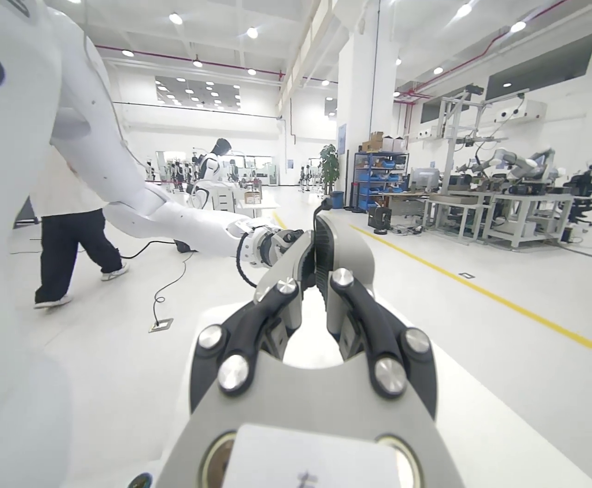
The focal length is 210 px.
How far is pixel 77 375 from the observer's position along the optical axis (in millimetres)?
1134

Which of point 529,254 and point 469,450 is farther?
point 529,254

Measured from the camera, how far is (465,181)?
3792 mm

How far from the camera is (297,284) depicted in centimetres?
8.7

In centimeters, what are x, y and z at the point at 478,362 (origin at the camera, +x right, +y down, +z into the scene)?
(99.7, 81.6, 125.0)

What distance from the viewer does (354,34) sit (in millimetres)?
4135

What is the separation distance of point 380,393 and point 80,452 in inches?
60.39

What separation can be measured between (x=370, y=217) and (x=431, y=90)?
5.190m

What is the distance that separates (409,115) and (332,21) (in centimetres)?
357.2

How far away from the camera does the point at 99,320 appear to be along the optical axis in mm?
1532

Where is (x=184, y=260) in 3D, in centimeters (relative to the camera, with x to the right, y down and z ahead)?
(-156.3, 38.7, 248.0)

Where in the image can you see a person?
(75, 216)

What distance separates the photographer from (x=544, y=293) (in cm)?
194.1

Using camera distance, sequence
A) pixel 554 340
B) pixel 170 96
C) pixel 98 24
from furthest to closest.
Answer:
pixel 170 96
pixel 98 24
pixel 554 340

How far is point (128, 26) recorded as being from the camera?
4.655m

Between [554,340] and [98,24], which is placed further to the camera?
[98,24]

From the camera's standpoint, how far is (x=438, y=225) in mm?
3956

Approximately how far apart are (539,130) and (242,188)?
6.318 metres
